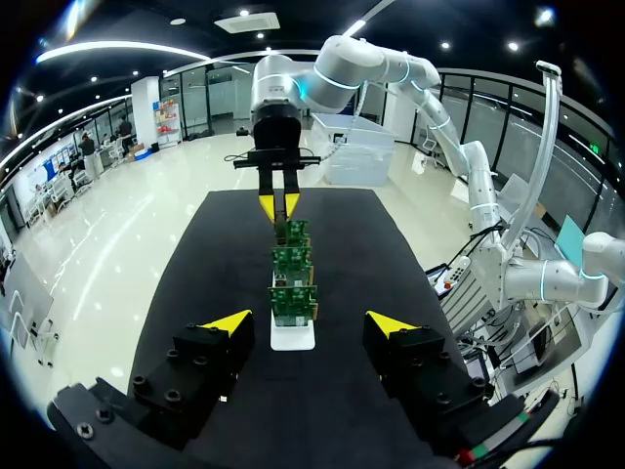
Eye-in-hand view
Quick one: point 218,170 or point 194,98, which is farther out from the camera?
The farther one is point 194,98.

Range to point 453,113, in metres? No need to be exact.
Looks like 3.3 m.

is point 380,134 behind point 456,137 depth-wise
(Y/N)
Y

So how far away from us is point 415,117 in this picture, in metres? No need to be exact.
4.5 m.

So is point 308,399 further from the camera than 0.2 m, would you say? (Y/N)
Y

